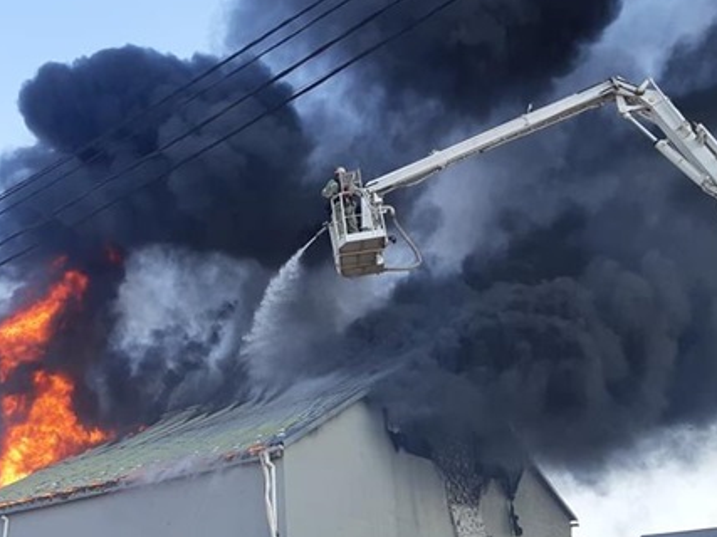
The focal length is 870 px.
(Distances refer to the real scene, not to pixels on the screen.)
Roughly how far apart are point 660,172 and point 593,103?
26.8 ft

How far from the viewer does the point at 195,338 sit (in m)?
25.3

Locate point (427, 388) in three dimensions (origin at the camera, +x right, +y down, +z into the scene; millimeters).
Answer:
(1216, 2127, 15399)

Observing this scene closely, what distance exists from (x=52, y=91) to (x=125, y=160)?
377 centimetres

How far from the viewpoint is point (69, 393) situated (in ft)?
82.8

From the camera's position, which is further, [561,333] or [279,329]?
[279,329]

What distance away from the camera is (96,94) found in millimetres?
25032

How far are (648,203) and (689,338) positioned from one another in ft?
9.59

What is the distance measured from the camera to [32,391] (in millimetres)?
25242

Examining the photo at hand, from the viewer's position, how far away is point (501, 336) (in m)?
16.5

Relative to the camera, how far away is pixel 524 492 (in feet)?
61.6

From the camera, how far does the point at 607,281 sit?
17745mm

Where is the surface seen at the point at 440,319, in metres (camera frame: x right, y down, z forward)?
(1.68, 1.05, 17.83)

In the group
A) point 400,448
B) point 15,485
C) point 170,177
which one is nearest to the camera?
point 400,448

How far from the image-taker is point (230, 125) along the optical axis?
22.6m

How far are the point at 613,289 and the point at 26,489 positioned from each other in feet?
40.3

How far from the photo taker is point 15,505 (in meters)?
15.3

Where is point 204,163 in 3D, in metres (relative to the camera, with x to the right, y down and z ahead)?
(-4.05, -2.75, 22.75)

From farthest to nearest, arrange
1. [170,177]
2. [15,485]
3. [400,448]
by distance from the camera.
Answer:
[170,177]
[15,485]
[400,448]

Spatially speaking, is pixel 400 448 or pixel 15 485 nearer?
pixel 400 448

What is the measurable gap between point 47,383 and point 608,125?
56.1 ft

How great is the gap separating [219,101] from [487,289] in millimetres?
8896

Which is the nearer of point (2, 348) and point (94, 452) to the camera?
point (94, 452)
